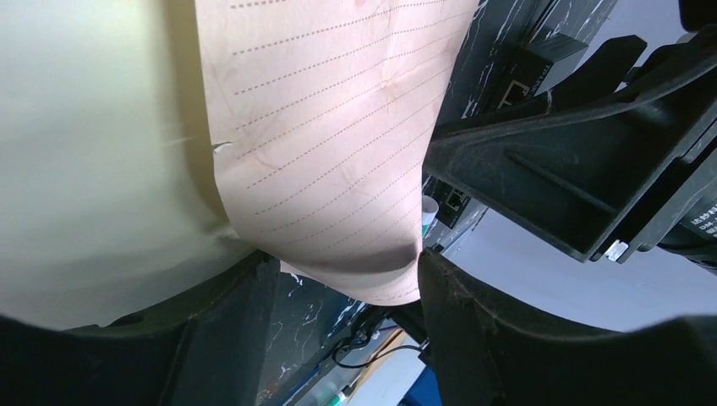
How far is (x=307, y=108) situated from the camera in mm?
110

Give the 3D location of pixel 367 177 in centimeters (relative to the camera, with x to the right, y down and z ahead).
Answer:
(0.6, -1.1, 13.3)

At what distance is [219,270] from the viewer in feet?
0.430

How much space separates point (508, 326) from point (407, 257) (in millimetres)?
88

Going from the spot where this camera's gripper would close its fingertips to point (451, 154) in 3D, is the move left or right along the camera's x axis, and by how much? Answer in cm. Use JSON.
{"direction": "right", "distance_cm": 4.5}

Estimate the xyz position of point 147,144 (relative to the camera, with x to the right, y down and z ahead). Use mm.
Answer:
(-44, -13, 78)

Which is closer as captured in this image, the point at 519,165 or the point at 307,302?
the point at 519,165

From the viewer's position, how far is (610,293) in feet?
1.923

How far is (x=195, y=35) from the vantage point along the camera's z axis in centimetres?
7.2

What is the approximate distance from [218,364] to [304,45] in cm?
8.1

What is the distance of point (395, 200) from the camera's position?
14.2 cm

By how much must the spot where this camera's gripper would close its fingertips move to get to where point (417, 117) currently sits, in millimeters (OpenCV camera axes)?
(30, -55, 4)

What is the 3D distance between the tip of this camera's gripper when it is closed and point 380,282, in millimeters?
23

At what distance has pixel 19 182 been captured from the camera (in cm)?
6.4

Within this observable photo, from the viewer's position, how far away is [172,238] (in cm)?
10.3

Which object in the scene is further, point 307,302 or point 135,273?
point 307,302

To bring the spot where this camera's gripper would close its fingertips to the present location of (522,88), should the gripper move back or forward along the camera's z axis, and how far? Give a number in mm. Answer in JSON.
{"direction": "forward", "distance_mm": 97}

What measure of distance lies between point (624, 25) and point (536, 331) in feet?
1.810

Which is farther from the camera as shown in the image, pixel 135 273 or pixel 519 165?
pixel 519 165

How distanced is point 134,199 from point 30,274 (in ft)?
0.082

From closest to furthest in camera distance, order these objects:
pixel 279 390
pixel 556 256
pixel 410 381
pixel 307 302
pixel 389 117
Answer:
1. pixel 389 117
2. pixel 307 302
3. pixel 279 390
4. pixel 556 256
5. pixel 410 381

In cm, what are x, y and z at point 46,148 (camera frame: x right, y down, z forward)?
(-5.4, -1.0, 6.4)

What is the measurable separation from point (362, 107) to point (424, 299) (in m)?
0.073

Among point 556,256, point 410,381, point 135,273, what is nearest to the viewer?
point 135,273

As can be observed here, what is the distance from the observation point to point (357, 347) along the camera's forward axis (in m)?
0.414

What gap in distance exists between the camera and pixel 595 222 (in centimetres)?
14.6

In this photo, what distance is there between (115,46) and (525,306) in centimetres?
9.8
